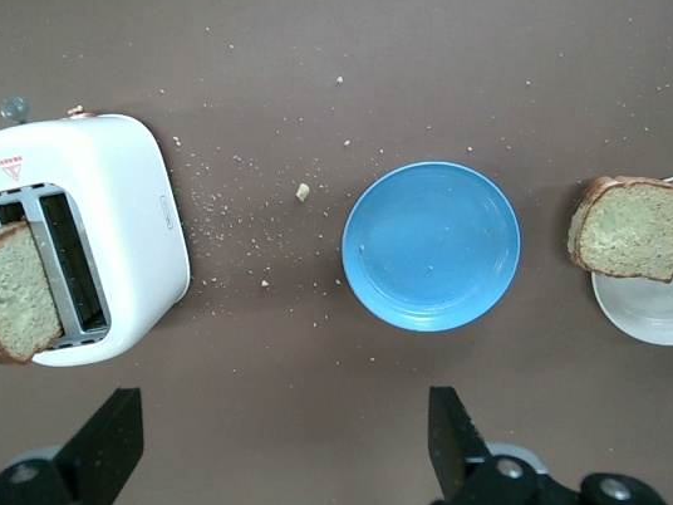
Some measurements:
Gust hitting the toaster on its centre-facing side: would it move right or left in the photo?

left

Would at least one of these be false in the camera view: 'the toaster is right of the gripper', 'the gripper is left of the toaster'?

yes

